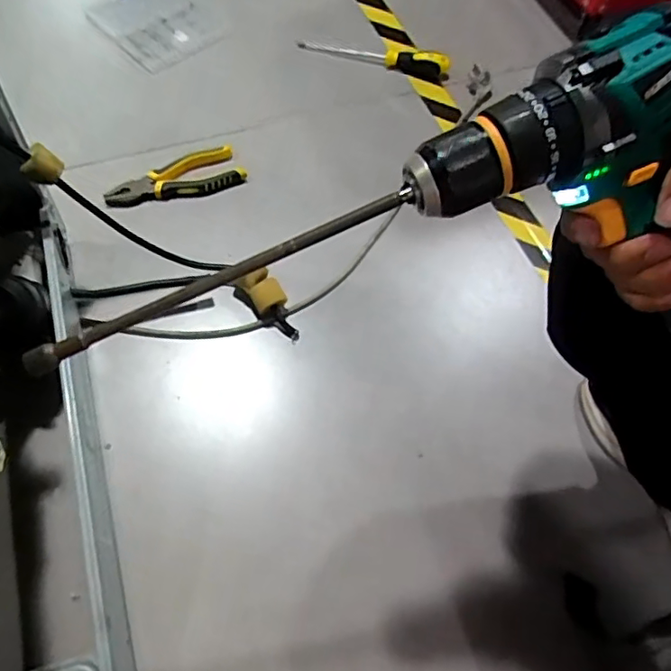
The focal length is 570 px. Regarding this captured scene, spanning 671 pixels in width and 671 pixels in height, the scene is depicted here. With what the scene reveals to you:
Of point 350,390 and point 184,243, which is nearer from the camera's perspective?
point 350,390

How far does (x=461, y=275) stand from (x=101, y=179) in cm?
51.7

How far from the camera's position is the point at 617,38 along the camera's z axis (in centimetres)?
28.5

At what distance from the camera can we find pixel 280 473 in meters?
0.64

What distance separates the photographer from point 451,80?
941 millimetres

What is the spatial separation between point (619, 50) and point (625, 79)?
0.01 meters

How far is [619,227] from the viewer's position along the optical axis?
1.040 ft

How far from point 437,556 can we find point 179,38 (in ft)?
2.82

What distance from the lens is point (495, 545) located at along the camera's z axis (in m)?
0.62

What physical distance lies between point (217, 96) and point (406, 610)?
79.2 cm

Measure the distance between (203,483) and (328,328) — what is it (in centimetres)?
23.6

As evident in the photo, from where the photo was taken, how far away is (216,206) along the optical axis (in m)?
0.79

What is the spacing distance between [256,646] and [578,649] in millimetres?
308

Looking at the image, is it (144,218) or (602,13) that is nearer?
(144,218)

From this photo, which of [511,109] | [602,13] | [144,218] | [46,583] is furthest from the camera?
[602,13]

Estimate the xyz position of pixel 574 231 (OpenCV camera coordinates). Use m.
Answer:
(0.127, -0.056, 0.321)

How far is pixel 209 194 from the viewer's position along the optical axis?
2.580 ft

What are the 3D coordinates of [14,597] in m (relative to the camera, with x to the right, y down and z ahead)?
(-0.321, 0.262, 0.550)

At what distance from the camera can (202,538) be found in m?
0.60

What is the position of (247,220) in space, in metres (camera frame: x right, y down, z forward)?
(-0.127, -0.163, 0.803)

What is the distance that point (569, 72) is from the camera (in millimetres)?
281

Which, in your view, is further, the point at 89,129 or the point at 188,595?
the point at 89,129

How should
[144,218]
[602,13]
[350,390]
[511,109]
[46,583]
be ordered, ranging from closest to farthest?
1. [511,109]
2. [46,583]
3. [350,390]
4. [144,218]
5. [602,13]
